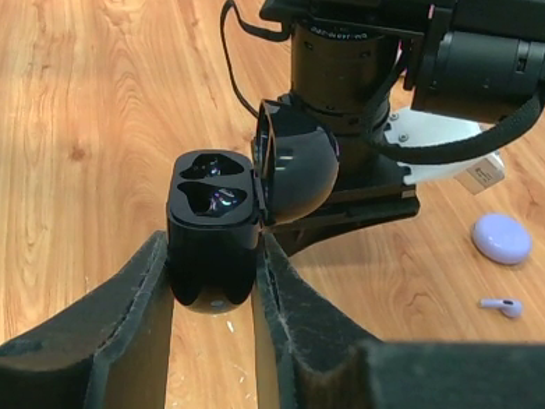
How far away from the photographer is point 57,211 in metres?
0.404

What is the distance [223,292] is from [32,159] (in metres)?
0.368

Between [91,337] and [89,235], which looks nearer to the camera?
[91,337]

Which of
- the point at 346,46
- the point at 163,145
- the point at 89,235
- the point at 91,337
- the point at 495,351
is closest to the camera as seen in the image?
the point at 495,351

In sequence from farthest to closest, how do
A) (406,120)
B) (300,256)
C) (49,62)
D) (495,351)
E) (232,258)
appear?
1. (49,62)
2. (300,256)
3. (406,120)
4. (232,258)
5. (495,351)

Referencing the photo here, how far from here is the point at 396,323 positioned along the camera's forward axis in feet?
1.356

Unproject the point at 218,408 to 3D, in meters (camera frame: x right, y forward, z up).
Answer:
(-0.033, 0.335, -0.124)

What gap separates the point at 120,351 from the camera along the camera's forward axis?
7.4 cm

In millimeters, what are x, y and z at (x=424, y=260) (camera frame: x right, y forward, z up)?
(127, 465, -46)

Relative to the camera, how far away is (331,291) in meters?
0.419

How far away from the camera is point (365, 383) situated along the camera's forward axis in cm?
3.8

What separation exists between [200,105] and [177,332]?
0.253 metres

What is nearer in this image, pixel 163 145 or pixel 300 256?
pixel 300 256

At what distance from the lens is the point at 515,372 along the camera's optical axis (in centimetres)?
3.5

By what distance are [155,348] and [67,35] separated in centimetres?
54.4

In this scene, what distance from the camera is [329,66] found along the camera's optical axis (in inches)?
10.74

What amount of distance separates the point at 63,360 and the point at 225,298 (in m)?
0.057

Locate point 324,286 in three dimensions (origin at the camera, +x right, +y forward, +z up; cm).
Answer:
(3.9, 42.0, -6.2)

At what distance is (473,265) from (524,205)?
12.1 centimetres

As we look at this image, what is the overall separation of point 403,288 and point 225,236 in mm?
351

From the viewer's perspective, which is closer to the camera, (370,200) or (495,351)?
(495,351)

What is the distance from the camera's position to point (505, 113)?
267mm

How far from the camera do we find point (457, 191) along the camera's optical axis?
1.773 ft
